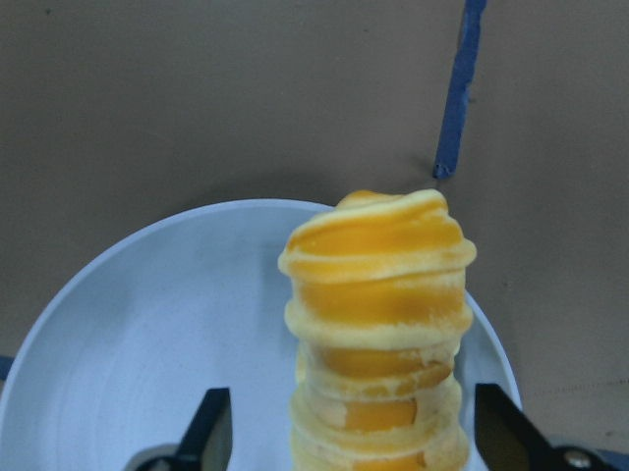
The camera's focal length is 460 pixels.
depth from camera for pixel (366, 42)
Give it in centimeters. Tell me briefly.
In this image, the depth of pixel (366, 42) is roughly 20.4cm.
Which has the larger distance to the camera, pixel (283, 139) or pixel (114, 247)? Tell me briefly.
Of pixel (283, 139) and pixel (114, 247), the more remote from the camera is pixel (283, 139).
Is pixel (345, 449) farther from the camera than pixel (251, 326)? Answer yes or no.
No
